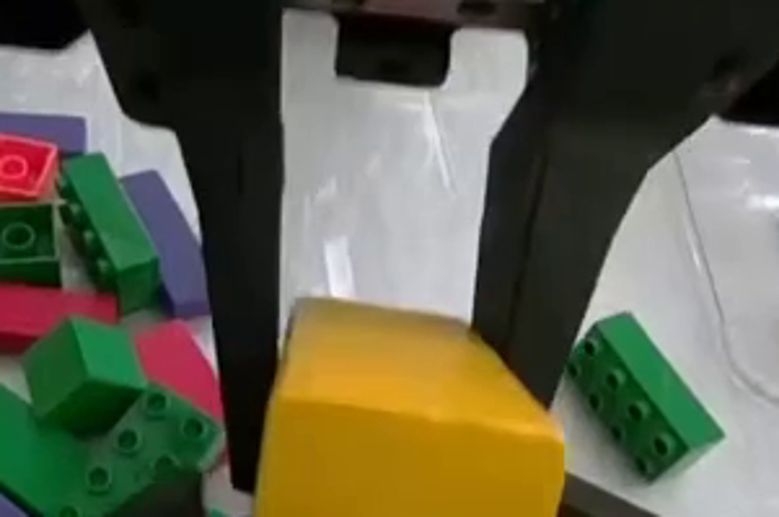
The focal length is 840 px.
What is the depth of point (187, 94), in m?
0.12
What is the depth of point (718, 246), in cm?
44.3
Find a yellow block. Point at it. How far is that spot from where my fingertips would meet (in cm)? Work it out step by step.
Where the fingertips would meet: pixel (357, 513), depth ~ 10.9 cm
Yellow block: pixel (402, 497), depth ~ 9.1 cm
Ahead = object depth - fingertip depth = 9.1 - 10.9 = -1.8 cm
Right of the fingertips ~ 0.3 cm
Down from the fingertips ~ -0.5 cm
Straight-line distance = sqrt(ahead**2 + right**2 + down**2) = sqrt((-1.8)**2 + 0.3**2 + (-0.5)**2) = 1.9 cm
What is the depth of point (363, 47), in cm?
14.9
